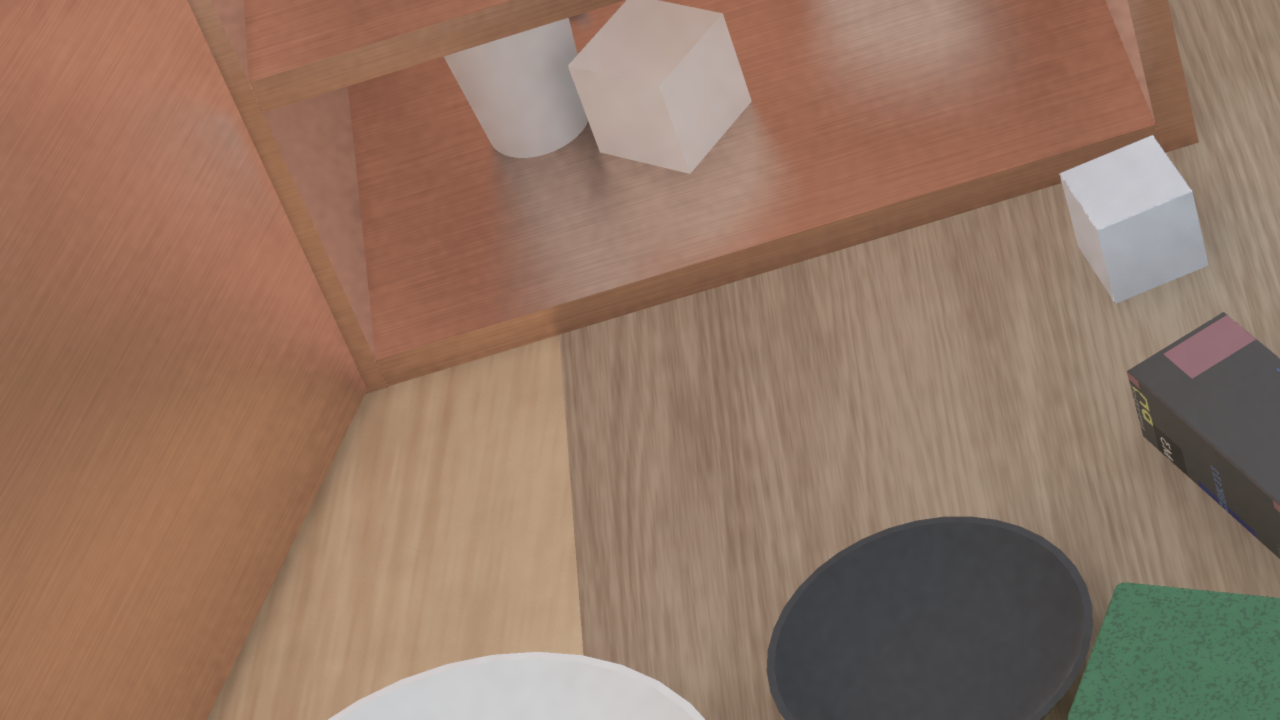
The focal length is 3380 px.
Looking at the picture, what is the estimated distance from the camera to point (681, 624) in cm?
128.9

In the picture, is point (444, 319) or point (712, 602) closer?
point (712, 602)

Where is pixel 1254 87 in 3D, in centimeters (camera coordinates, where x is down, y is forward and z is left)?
(-11.5, 142.2, -25.9)

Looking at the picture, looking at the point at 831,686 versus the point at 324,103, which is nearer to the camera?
the point at 831,686

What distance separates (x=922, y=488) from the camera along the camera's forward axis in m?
1.31

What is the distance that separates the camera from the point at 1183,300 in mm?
1341

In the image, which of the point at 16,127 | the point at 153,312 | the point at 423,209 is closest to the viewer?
the point at 16,127

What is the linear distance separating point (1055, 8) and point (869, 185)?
0.13 meters

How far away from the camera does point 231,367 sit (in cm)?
133.2

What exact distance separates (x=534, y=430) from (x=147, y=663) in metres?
0.20

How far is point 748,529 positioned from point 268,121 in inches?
9.87

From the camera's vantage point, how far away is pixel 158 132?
1279 mm

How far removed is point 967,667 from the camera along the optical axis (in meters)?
1.23

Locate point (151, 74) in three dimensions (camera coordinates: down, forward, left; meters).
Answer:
(-0.108, 1.274, 0.184)

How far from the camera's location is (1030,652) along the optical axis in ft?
4.01

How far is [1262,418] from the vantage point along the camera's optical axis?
1.23 m

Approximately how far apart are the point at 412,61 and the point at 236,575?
21.5cm
